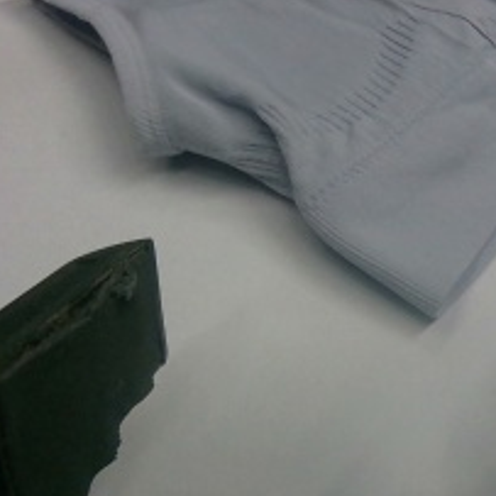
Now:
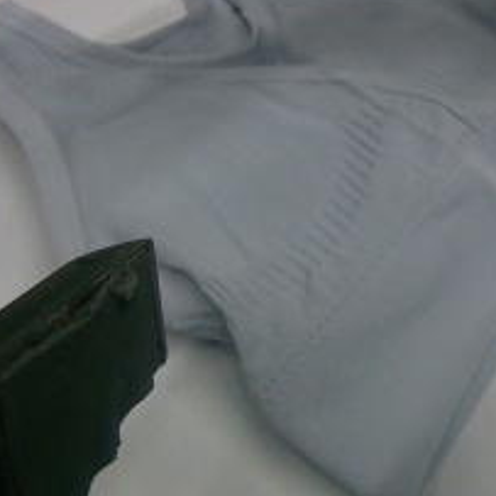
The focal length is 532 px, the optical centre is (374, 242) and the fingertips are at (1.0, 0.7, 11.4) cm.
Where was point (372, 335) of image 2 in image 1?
[407, 177]
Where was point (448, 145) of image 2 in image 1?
[473, 49]
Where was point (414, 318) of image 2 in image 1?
[443, 173]
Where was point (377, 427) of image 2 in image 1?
[412, 243]
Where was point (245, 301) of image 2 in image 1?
[297, 129]
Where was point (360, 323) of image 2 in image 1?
[397, 166]
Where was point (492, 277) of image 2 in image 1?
out of view
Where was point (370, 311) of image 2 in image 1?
[405, 159]
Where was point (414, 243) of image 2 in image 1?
[443, 117]
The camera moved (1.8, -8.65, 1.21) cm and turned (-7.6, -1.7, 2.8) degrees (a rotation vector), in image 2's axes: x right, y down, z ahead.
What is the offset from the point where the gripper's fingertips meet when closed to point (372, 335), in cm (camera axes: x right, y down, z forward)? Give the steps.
Same point in image 1: (407, 177)
Lens distortion: small
Corrected for the turn = (407, 177) rotated by (7.6, 1.7, -2.8) degrees = (419, 102)
Shift in y = 102 - 335 = -233 px
Pixels from centre = 102 - 242 = -140 px
Depth = (focal length × move down - pixels from centre × move ahead) / shift = (532 × (-8.65) - (-140) × 1.21) / (-233) = (-4601.8 - (-169.4)) / (-233) = -4432.4 / (-233) = 19.0 cm
Right of the camera = (x - centre x) × depth / focal length = (372 - 374) × 19.0 / 532 = -0.1 cm
Down from the camera = (y - centre y) × depth / focal length = (335 - 242) × 19.0 / 532 = 3.3 cm
Offset = (right, down, depth) - fingertips = (-0.1, 3.3, 19.0) - (1.0, 0.7, 11.4) = (-1.1, 2.6, 7.6) cm
Between the fingers? no
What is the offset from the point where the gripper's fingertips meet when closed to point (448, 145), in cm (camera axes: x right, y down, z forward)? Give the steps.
Same point in image 1: (473, 49)
Lens distortion: small
Corrected for the turn = (473, 49) rotated by (7.6, 1.7, -2.8) degrees = (484, -42)
Shift in y = -42 - 145 = -187 px
Pixels from centre = -42 - 242 = -284 px
Depth = (focal length × move down - pixels from centre × move ahead) / shift = (532 × (-8.65) - (-284) × 1.21) / (-187) = (-4601.8 - (-343.64)) / (-187) = -4258.16 / (-187) = 22.8 cm
Right of the camera = (x - centre x) × depth / focal length = (448 - 374) × 22.8 / 532 = 3.2 cm
Down from the camera = (y - centre y) × depth / focal length = (145 - 242) × 22.8 / 532 = -4.2 cm
Offset = (right, down, depth) - fingertips = (3.2, -4.2, 22.8) - (1.0, 0.7, 11.4) = (2.2, -4.9, 11.4) cm
Between the fingers? no
